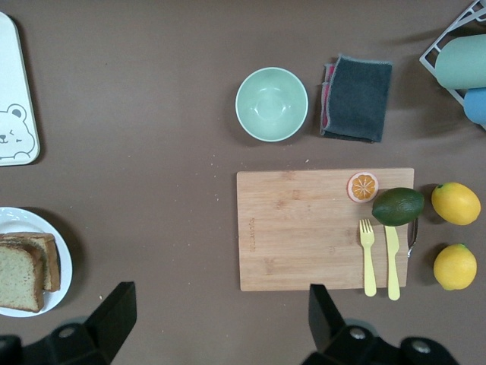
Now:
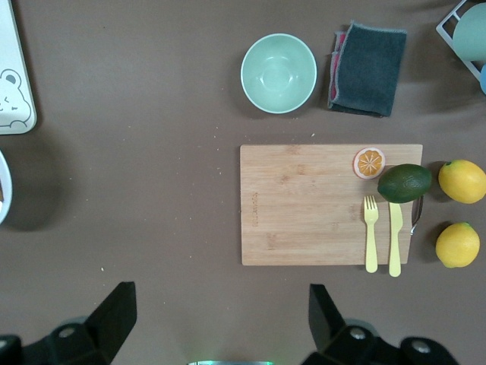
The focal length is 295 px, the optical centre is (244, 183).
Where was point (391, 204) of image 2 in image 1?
[386, 227]
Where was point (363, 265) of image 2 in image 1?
[362, 288]
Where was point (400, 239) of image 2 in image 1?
[397, 261]
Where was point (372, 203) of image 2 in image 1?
[368, 226]
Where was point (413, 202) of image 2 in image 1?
[408, 225]
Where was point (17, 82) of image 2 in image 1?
[22, 116]
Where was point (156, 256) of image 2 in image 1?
[154, 283]
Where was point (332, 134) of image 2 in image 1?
[326, 160]
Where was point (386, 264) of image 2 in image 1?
[385, 287]
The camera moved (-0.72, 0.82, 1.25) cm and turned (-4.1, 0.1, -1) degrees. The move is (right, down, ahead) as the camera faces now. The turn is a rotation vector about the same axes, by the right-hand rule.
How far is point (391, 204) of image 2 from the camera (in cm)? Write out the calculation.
Match in image 1: (386, 227)
Lens distortion: small
Without the rotation = (386, 227) rotated by (4.1, -0.1, 1) degrees = (384, 208)
Shift in x = 384 − 391 = -7 px, too small to triangulate
Depth by eye ≈ 54.7 cm
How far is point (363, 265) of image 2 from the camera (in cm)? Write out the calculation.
Match in image 1: (362, 288)
Lens distortion: small
Without the rotation = (362, 288) rotated by (4.1, -0.1, 1) degrees = (357, 267)
Shift in x = 357 − 363 = -6 px, too small to triangulate
Depth by eye ≈ 59.5 cm
